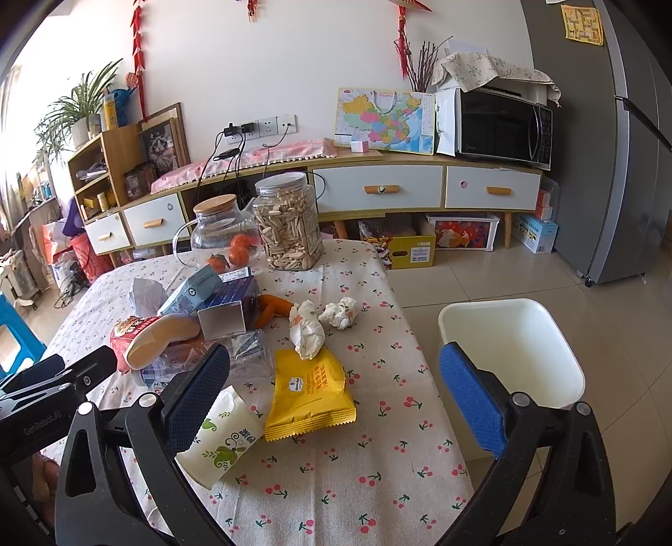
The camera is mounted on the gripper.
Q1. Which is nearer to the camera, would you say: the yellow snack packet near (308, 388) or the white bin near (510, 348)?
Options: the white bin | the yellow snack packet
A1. the yellow snack packet

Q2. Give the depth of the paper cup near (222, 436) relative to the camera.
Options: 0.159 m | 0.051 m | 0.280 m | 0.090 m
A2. 0.159 m

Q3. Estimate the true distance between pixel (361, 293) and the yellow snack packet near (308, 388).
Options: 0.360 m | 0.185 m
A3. 0.185 m

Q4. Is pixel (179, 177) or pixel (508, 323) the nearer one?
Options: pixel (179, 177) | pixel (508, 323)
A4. pixel (508, 323)

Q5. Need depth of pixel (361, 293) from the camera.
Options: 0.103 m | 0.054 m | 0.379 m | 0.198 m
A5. 0.379 m

